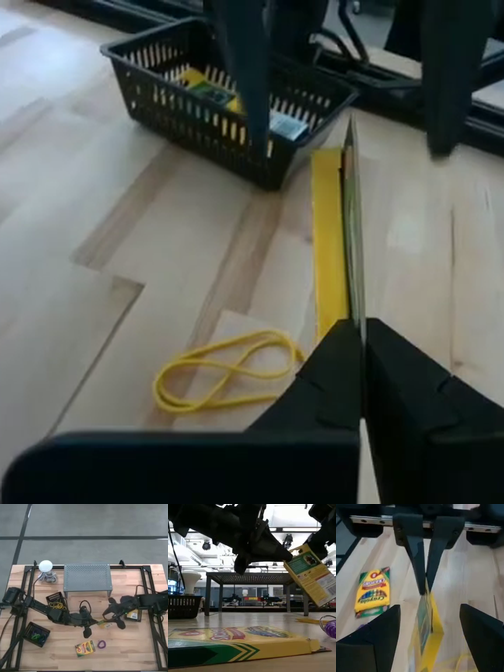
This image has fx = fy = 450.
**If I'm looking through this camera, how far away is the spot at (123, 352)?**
0.22 meters

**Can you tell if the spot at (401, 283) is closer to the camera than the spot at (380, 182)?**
yes

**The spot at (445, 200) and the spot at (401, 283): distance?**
0.11 meters

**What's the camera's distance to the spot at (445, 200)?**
0.35 meters

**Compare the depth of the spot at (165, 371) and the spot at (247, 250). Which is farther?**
the spot at (247, 250)

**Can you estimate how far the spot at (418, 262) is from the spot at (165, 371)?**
0.18 meters

